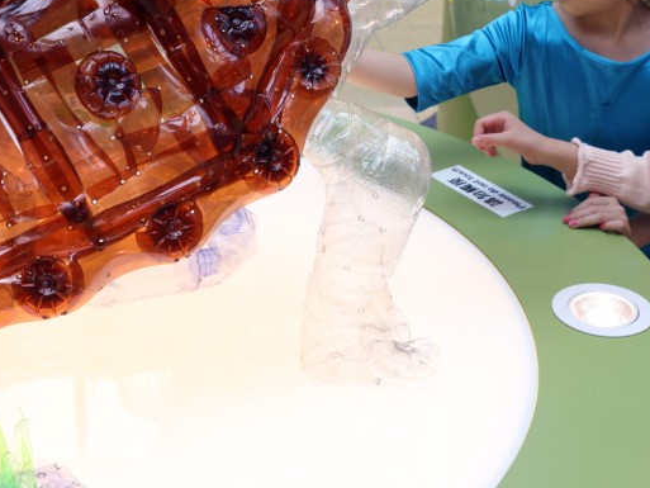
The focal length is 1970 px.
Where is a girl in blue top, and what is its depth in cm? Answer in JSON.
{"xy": [589, 29], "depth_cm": 239.8}
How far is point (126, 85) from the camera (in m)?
1.771
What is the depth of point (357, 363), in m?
1.993
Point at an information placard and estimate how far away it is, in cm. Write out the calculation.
Position in the image: (480, 192)
Endpoints: (433, 171), (528, 209)
Size in the image = sqrt((528 - 433)^2 + (209 - 171)^2) = 102 px
Real size: about 11.9 cm
Distance = focal length * real size / size in the image = 1970 * 11.9 / 102 = 229.8 cm
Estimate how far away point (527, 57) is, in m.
2.439
